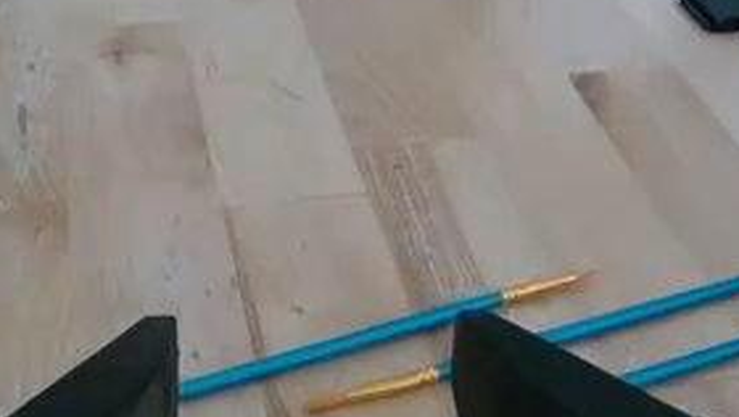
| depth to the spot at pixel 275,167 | 277 mm |
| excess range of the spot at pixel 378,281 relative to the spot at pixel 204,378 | 34 mm |
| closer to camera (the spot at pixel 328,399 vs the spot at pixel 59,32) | the spot at pixel 328,399 |
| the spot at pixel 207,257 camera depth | 247 mm |
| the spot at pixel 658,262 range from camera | 278 mm |
